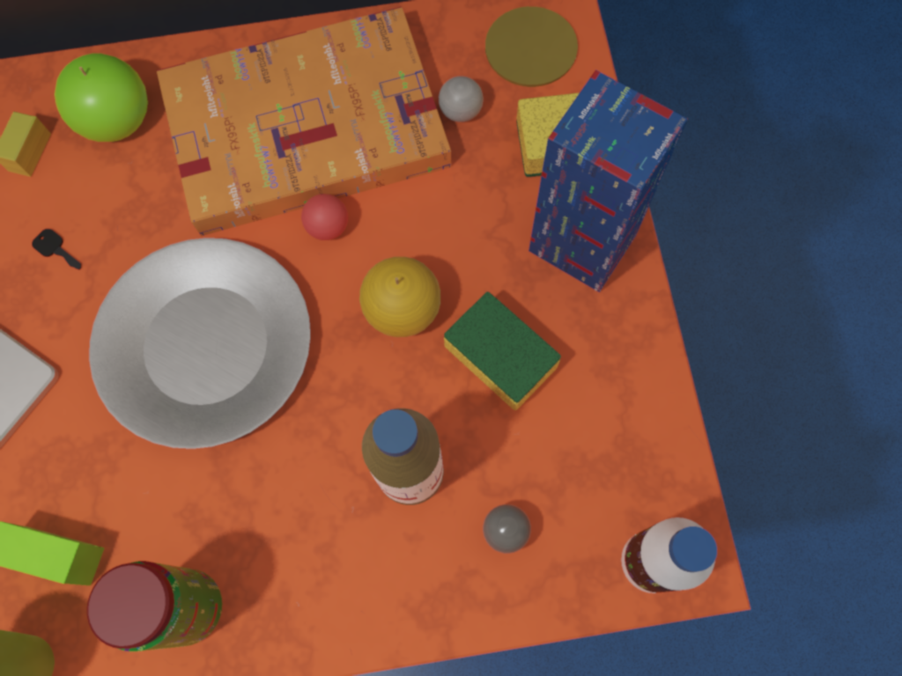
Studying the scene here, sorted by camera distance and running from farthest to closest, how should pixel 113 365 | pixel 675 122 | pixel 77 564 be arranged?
pixel 113 365, pixel 77 564, pixel 675 122

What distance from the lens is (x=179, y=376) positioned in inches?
30.48

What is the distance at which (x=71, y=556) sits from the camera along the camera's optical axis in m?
0.681

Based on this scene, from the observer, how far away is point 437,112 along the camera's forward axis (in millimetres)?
821

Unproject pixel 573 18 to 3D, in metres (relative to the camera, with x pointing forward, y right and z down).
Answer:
(0.889, 0.126, -0.328)

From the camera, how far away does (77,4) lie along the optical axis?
0.878 meters

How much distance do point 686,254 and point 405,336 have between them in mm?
1094

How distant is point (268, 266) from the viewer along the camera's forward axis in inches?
31.10

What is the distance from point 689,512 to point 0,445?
23.55 inches

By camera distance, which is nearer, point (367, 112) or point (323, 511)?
point (323, 511)

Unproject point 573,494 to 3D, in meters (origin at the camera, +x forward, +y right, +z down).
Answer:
(0.740, 0.105, 0.134)

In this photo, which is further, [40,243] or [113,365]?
[40,243]

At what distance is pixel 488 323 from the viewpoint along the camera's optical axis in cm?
75.3

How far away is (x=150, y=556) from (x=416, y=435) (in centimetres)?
29.8

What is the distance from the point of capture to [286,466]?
0.752 m

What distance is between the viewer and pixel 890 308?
5.487 feet

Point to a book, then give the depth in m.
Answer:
[301, 121], 0.821 m

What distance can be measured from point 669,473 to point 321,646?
325 millimetres

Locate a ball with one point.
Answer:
(506, 528)
